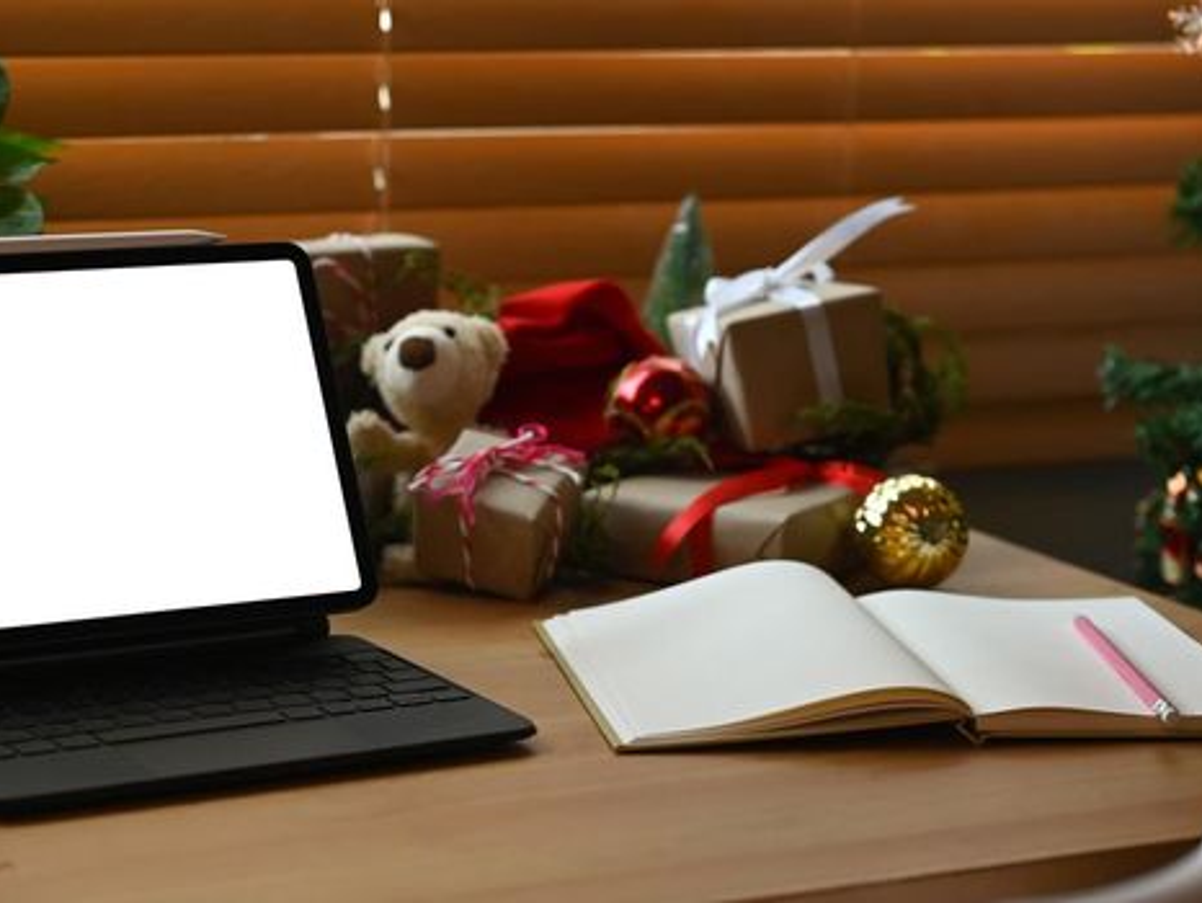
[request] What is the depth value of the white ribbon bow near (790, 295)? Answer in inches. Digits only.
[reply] 79.4
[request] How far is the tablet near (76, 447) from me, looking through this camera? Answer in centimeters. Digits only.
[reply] 175.1
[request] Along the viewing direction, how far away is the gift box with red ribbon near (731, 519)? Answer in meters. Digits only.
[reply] 1.931
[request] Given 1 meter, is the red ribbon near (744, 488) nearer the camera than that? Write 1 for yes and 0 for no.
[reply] 0
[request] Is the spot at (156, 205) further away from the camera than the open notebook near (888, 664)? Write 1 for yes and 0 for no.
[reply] 1
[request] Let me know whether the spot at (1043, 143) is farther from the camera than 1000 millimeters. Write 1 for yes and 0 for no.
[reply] 1
